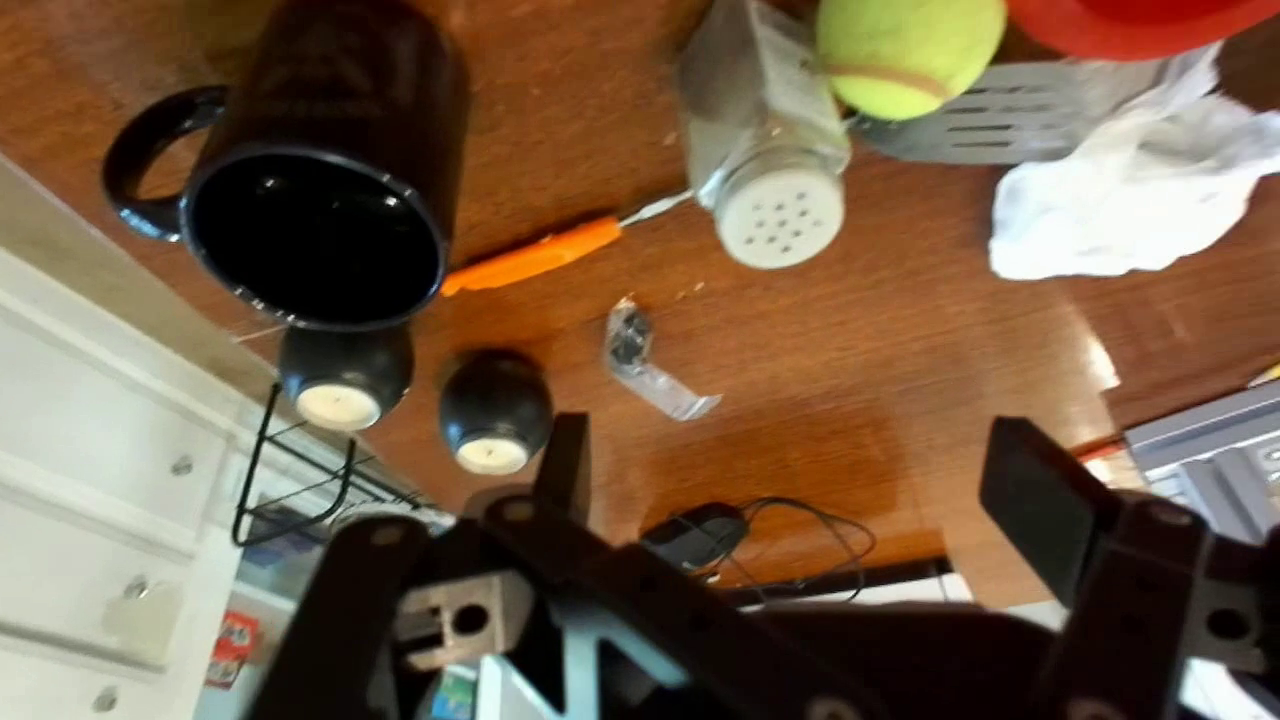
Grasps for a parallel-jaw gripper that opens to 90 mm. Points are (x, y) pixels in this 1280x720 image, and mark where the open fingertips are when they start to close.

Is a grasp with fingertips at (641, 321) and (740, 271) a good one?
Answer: No

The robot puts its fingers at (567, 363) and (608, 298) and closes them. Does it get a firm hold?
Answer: No

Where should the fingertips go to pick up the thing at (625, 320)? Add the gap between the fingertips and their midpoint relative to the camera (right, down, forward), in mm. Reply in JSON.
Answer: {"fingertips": [[613, 383], [688, 335]], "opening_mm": 61, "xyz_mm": [2, -1, 430]}

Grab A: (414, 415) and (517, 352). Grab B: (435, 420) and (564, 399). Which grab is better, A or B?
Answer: B

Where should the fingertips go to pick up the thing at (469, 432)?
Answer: [[421, 401], [566, 409]]

